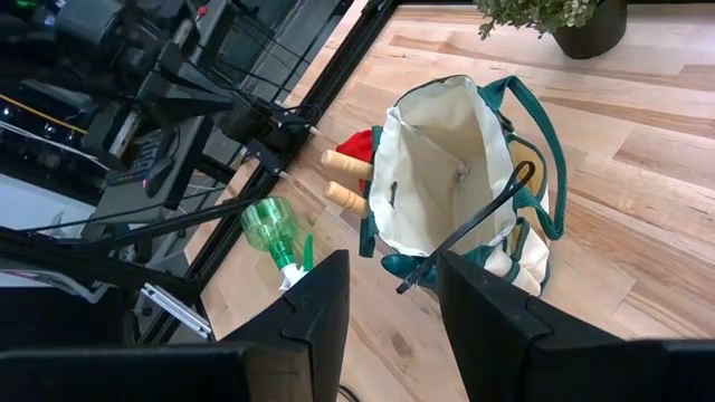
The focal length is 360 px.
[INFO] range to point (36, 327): 2401 millimeters
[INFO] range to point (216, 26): 1173 millimeters
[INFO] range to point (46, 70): 329 millimeters
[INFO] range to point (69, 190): 3190 millimeters
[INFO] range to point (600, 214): 349 millimeters
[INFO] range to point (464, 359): 85 millimeters
